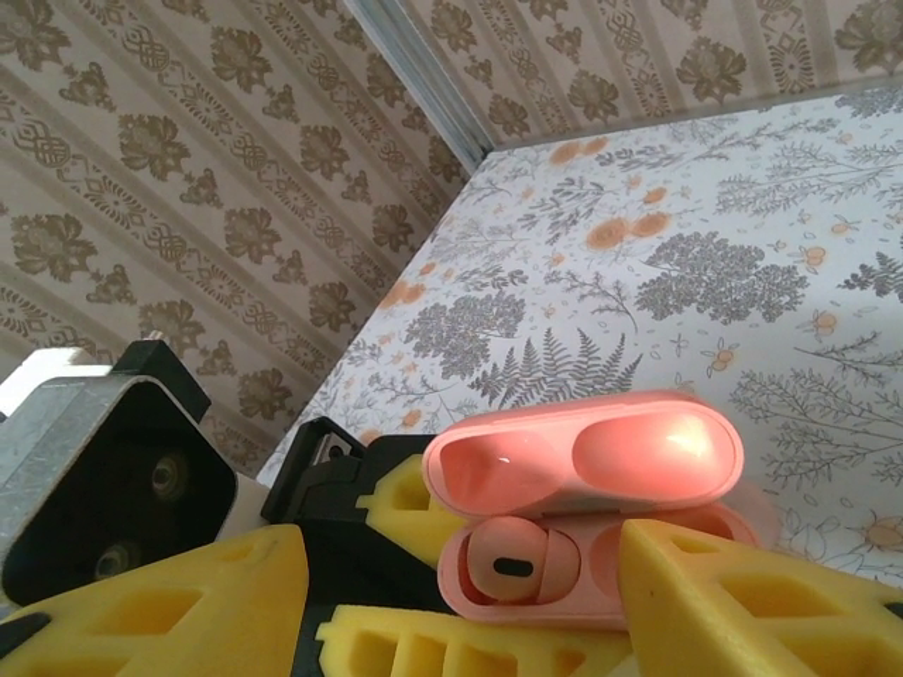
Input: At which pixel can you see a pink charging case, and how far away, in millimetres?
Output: (565, 600), 97 millimeters
